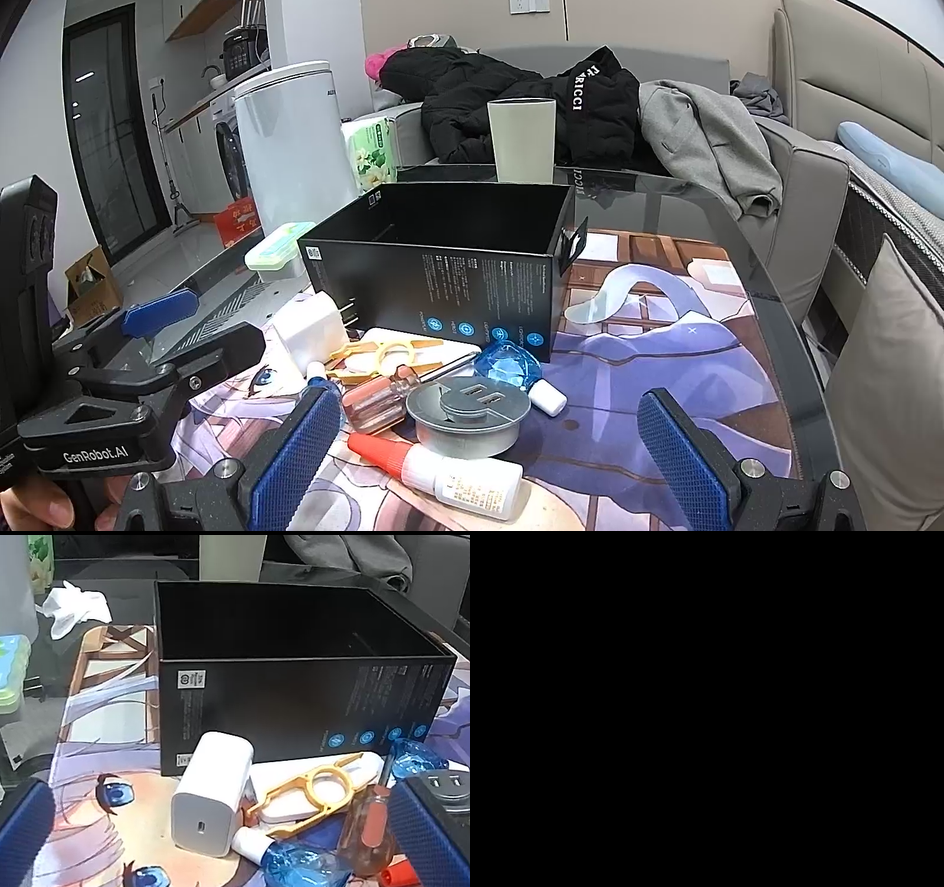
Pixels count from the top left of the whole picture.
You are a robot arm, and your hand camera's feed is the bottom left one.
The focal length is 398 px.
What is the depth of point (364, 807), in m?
0.174
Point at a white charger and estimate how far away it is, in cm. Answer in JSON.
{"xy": [212, 794], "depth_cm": 15.3}
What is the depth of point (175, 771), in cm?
21.4
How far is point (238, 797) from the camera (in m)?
0.160
